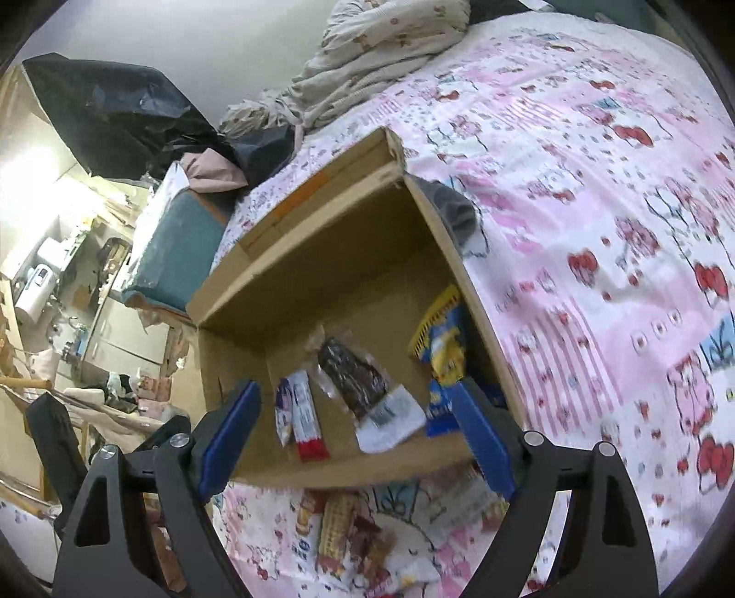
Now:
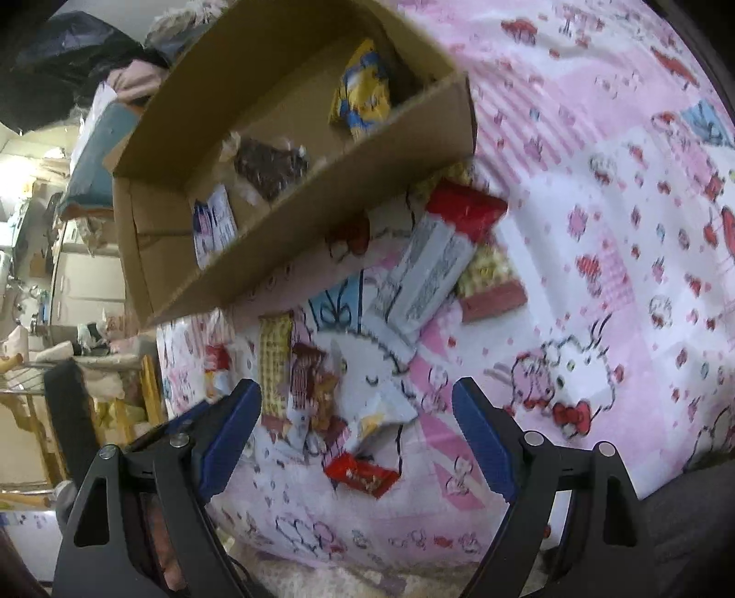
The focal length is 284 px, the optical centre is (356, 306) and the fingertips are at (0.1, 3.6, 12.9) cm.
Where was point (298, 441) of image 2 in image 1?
[348, 580]
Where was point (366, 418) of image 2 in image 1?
[404, 575]
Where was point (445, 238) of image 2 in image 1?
[482, 488]
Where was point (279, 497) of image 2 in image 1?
out of view
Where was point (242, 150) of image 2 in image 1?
[327, 348]
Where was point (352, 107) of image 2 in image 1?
[434, 373]
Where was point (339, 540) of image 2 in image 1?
out of view
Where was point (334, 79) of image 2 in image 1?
[416, 308]
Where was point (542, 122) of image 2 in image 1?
[576, 389]
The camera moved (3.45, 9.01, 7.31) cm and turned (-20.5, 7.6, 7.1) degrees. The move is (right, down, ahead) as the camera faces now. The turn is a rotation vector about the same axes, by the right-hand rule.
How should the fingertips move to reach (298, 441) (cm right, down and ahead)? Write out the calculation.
In image 1: (348, 580)
Lens distortion: too large to triangulate
Estimated depth ~ 19.2 cm
Right of the camera ~ -4.3 cm
Down from the camera ~ 10.1 cm
From the fingertips = (right, down, depth) - fingertips = (-4.3, 10.1, 19.2) - (0.1, 3.6, 12.9) = (-4.4, 6.5, 6.3) cm
Is that point where the fingertips would close? no
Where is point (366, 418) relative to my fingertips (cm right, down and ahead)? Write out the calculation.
In image 1: (404, 575)
Lens distortion: too large to triangulate
Estimated depth ~ 16.0 cm
Right of the camera ~ 0.6 cm
Down from the camera ~ 6.7 cm
From the fingertips = (right, down, depth) - fingertips = (0.6, 6.7, 16.0) - (0.1, 3.6, 12.9) = (0.5, 3.1, 3.1) cm
Is that point where the fingertips would close? no
